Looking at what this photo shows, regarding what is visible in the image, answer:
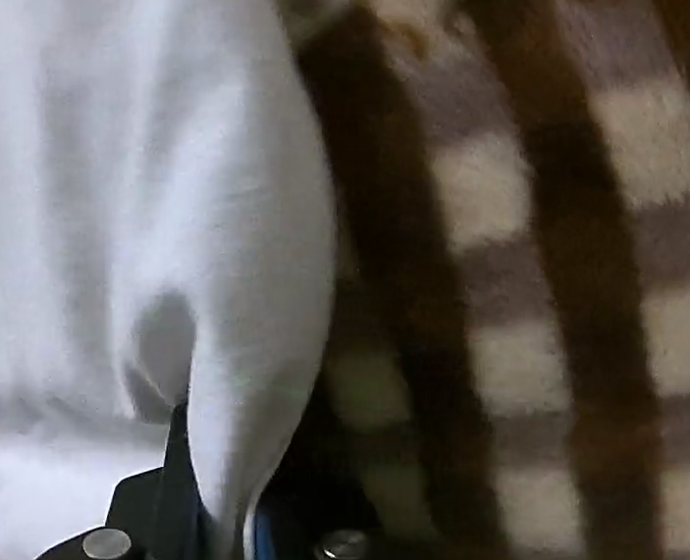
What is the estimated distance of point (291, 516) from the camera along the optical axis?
0.09 m

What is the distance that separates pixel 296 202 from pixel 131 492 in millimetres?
55

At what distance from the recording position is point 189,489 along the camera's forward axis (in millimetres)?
91

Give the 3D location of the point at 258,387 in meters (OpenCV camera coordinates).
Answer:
(-0.014, 0.017, 0.095)

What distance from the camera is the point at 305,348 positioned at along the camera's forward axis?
9.9 cm

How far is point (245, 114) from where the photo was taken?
0.09 meters

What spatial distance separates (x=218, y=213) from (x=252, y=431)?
0.04m

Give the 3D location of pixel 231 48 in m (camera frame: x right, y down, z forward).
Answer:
(-0.018, -0.039, 0.095)

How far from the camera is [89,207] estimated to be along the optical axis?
0.401 ft

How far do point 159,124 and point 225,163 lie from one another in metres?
0.02

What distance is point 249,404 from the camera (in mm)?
94

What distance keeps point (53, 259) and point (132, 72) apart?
50 millimetres

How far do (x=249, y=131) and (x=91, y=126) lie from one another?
0.153 ft

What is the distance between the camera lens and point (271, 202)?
0.10 m

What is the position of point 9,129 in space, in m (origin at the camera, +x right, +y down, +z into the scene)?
(-0.082, -0.038, 0.130)

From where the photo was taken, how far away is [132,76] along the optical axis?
10.7 centimetres

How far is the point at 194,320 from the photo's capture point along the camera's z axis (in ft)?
0.32
